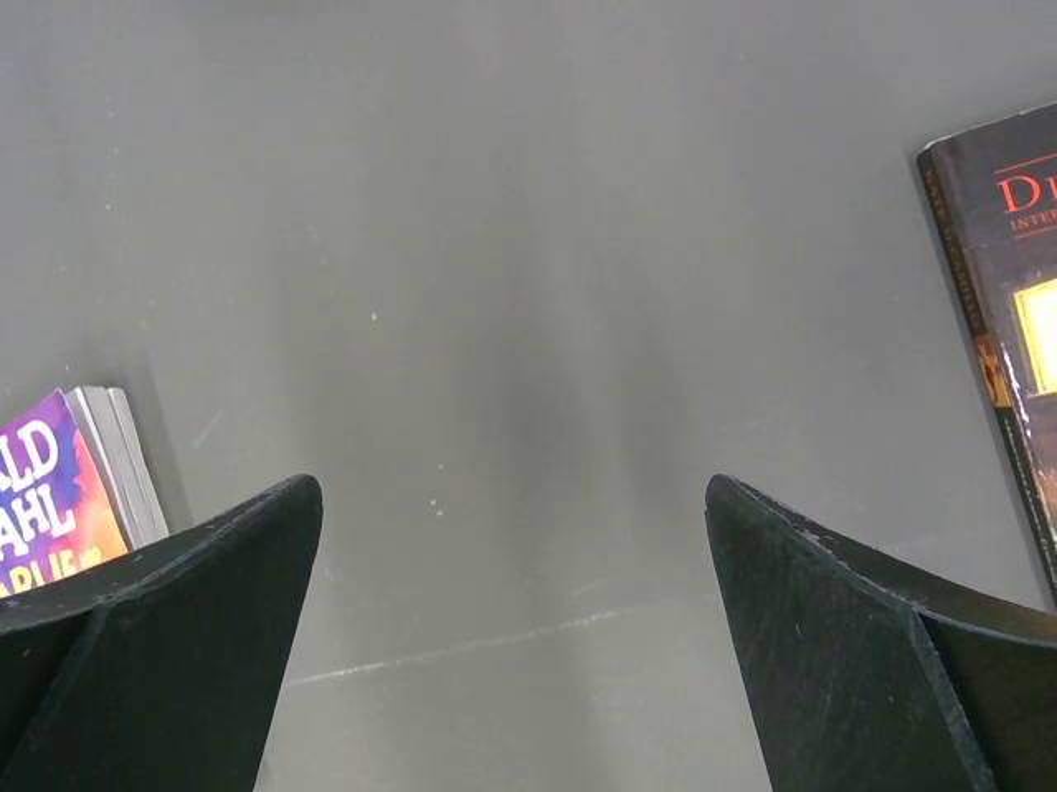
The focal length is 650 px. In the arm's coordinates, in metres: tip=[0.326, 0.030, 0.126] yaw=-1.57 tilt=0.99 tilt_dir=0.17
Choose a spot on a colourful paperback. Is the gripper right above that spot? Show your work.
Colourful paperback: at (60, 528)
Going straight down, the gripper lands at: (580, 478)
Offset right in the image ≈ -0.230 m
Offset up in the image ≈ -0.026 m
Image right, in the arm's axes = (cos(yaw), sin(yaw)) = (cos(-1.57), sin(-1.57)) = (0.001, -1.000)
Image up, in the arm's axes = (-sin(yaw), cos(yaw)) = (1.000, 0.001)
Move = offset right × image right + offset up × image up = -0.230 × (0.001, -1.000) + (-0.026) × (1.000, 0.001) = (-0.026, 0.230) m
Goal = tip + move = (0.326, 0.030) + (-0.026, 0.230) = (0.300, 0.260) m
Length of the move = √((-0.026)² + 0.230²) = 0.231 m
Lined up (within 0.02 m)? 0.231 ≥ 0.02, so no
